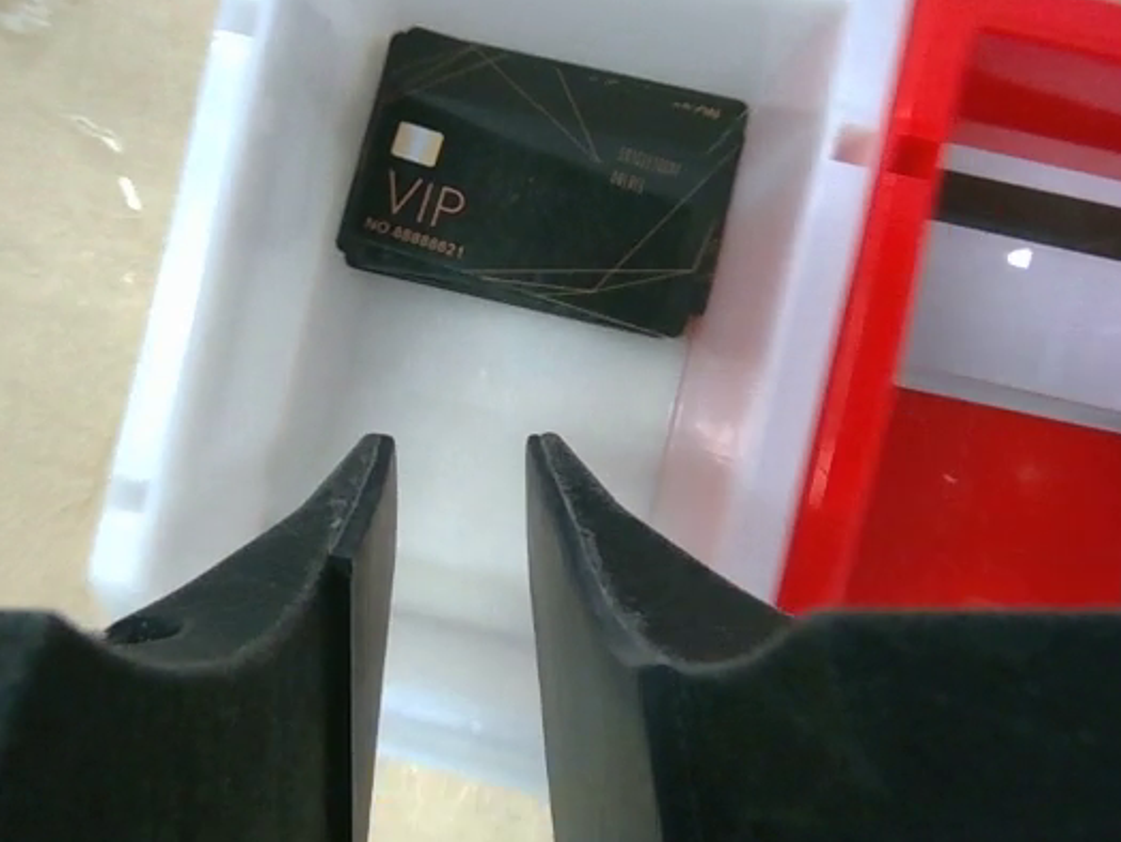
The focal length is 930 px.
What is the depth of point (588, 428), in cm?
24.0
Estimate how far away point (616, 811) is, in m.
0.064
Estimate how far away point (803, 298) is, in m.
0.163
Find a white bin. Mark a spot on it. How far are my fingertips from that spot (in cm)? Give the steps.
Where the fingertips would meet: pixel (460, 452), depth ≈ 15.0 cm
White bin: pixel (304, 353), depth ≈ 24.2 cm
Ahead = object depth − fingertip depth = 24.2 − 15.0 = 9.2 cm
Right of the fingertips ≈ -4.2 cm
Down from the fingertips ≈ -1.6 cm
Distance = √(ahead² + right² + down²) = √(9.2² + (-4.2)² + (-1.6)²) = 10.2 cm
